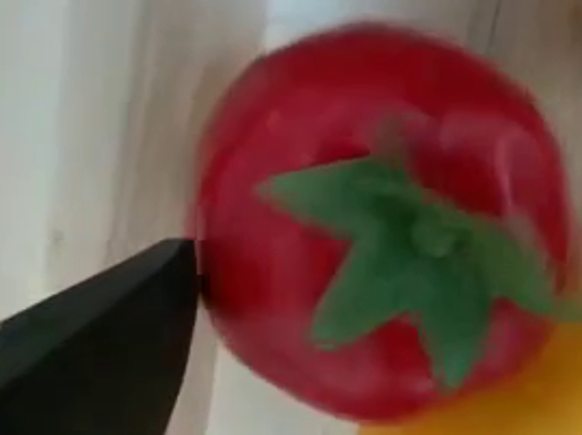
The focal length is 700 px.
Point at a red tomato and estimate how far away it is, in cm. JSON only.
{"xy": [366, 81], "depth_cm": 10.2}
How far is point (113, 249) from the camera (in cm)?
16.2
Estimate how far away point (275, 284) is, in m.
0.102
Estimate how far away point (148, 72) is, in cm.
15.4
